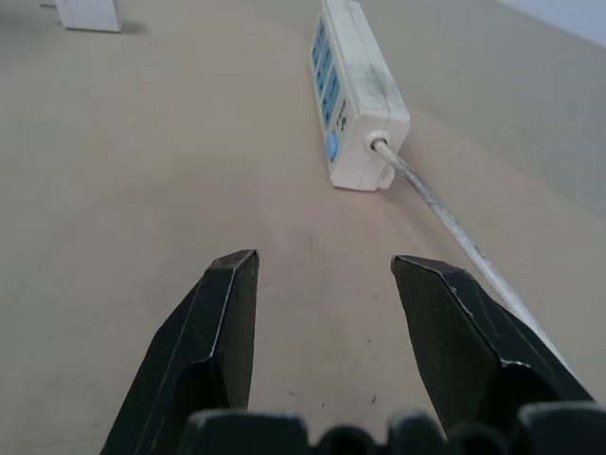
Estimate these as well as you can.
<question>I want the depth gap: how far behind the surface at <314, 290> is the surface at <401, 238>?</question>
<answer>Compared with the surface at <314, 290>, the surface at <401, 238> is farther from the lens by 4.0 cm.</answer>
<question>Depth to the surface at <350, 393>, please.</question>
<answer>From the viewpoint of this photo, the surface at <350, 393> is 15.2 cm away.</answer>
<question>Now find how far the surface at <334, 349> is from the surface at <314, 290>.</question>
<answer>In the real scene, the surface at <314, 290> and the surface at <334, 349> are separated by 3.5 cm, point to point.</answer>
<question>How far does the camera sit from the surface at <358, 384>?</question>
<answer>In this image, the depth of the surface at <358, 384> is roughly 15.5 cm.</answer>
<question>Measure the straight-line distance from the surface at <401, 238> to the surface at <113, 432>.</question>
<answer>distance from the surface at <401, 238> to the surface at <113, 432> is roughly 20.1 cm</answer>
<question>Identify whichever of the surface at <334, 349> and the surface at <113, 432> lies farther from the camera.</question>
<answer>Comparing the surface at <113, 432> and the surface at <334, 349>, the more distant object is the surface at <334, 349>.</answer>
